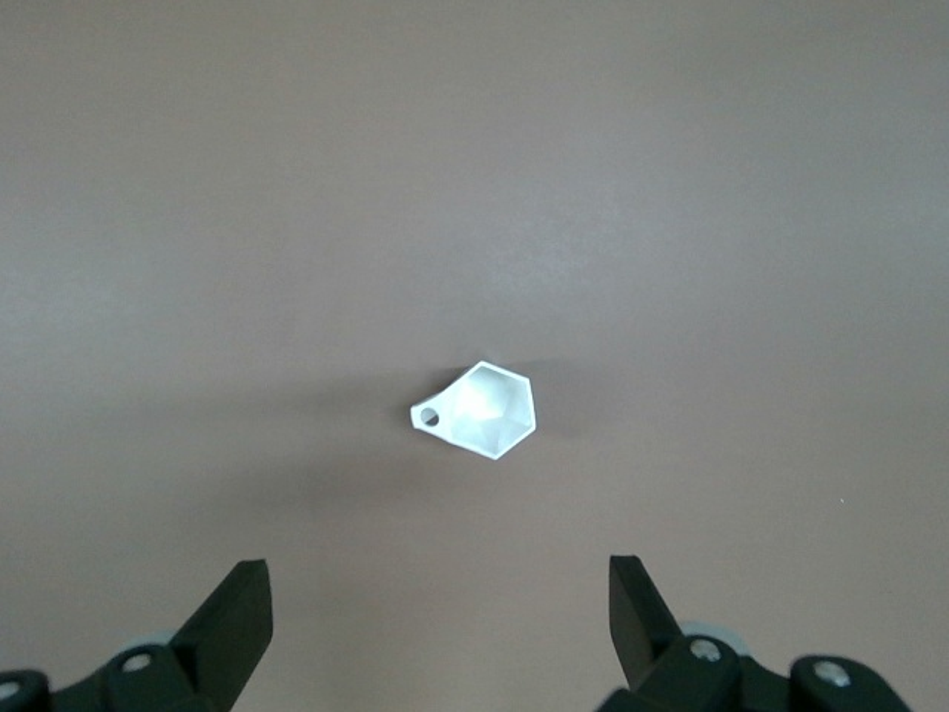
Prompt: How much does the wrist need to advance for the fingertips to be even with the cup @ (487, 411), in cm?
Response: 42.7 centimeters forward.

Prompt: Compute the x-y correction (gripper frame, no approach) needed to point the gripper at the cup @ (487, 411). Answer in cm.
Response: Go 2.4 centimeters to the right and 4.5 centimeters down.

